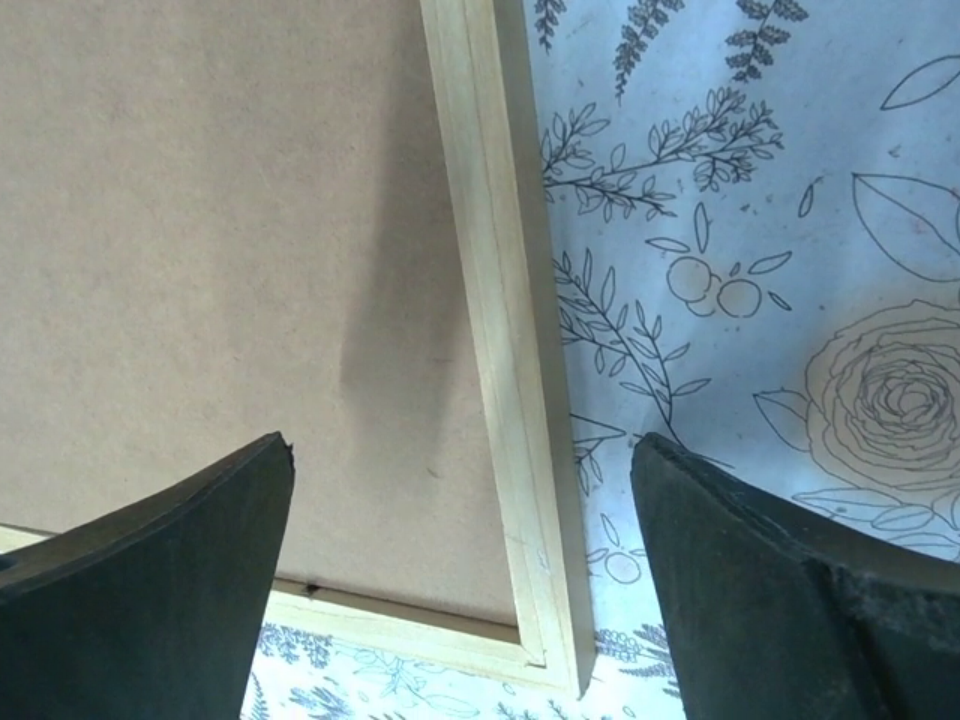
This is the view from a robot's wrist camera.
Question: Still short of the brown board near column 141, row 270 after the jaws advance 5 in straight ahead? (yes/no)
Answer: no

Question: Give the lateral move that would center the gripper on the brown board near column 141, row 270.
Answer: 3.8 in left

